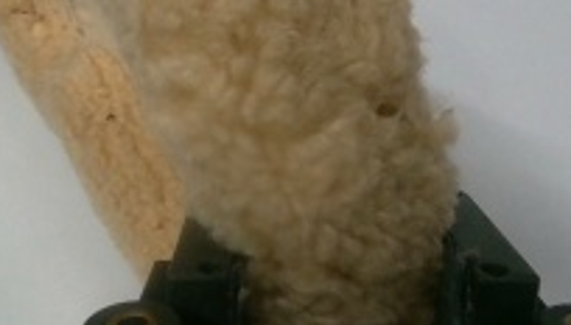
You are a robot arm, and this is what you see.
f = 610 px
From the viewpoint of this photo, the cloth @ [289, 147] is 0.079 m away.
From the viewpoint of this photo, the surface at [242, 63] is 0.078 m away.
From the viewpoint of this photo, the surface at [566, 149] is 0.182 m away.
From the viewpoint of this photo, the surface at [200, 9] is 0.078 m away.
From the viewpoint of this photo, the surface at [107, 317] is 0.072 m away.
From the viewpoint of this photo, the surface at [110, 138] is 0.155 m away.
